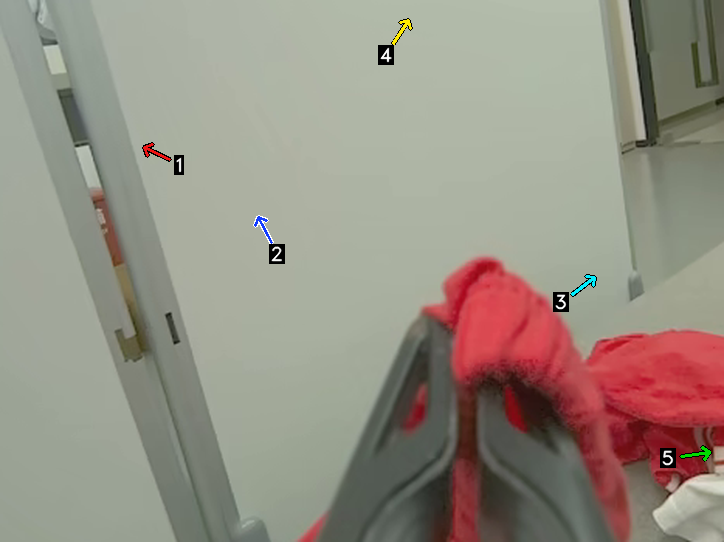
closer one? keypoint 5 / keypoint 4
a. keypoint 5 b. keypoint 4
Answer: a
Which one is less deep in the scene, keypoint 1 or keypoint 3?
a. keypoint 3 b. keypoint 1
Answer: b
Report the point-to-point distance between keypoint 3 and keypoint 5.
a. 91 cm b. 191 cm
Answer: a
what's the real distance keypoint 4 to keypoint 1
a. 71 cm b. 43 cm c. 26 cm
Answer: b
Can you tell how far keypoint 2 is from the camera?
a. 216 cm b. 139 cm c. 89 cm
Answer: c
